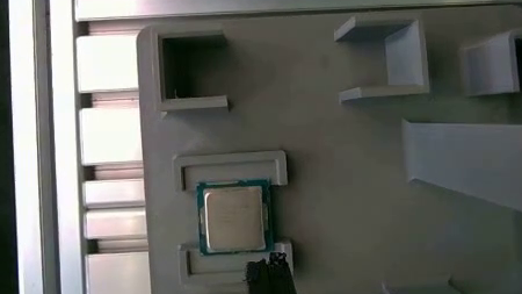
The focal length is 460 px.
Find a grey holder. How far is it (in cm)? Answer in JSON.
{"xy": [510, 73], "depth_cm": 21.2}
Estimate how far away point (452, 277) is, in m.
0.25
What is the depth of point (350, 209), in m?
0.25
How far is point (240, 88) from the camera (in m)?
0.25
